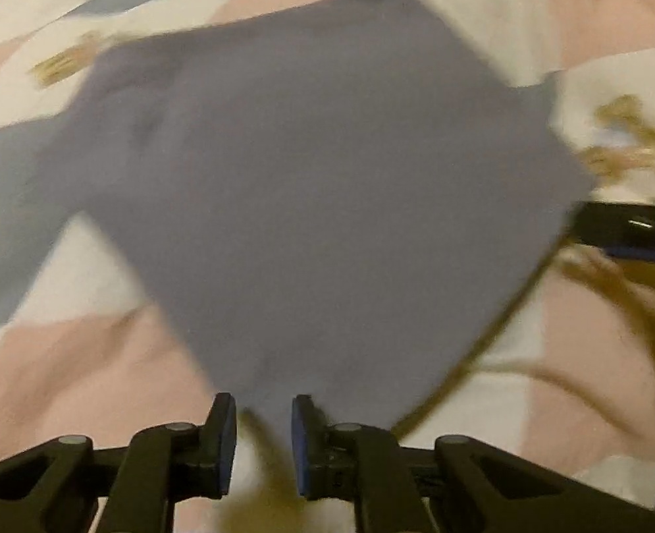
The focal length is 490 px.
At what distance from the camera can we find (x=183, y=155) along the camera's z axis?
0.654 ft

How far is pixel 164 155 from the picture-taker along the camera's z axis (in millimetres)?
200

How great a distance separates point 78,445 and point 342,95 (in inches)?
7.10

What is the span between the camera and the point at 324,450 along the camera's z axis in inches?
3.88

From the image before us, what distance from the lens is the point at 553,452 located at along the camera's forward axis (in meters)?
0.194

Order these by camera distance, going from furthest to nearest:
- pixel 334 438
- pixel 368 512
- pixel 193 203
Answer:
pixel 193 203 → pixel 334 438 → pixel 368 512

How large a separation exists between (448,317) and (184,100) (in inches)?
5.84

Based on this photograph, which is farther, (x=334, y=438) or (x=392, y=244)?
(x=392, y=244)

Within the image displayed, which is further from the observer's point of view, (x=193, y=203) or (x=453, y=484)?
(x=193, y=203)

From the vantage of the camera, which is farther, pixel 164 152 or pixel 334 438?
pixel 164 152

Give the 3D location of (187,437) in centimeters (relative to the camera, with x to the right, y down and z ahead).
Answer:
(-2.9, 3.6, 9.6)

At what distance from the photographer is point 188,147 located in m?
0.200

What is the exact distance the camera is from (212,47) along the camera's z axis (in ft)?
0.698

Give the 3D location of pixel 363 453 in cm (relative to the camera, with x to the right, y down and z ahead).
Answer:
(0.8, 3.7, 9.1)

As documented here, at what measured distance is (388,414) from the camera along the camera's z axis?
18.4cm

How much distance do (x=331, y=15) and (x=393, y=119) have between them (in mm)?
69

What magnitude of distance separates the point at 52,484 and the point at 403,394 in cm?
14.3

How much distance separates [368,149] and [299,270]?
62mm

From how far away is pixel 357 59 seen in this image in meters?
0.218

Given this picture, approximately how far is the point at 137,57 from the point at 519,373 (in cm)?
22.8

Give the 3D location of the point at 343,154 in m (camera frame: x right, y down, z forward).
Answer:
(0.007, -0.048, 0.208)

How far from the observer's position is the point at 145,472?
7.8cm

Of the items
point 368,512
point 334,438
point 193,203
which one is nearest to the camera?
point 368,512
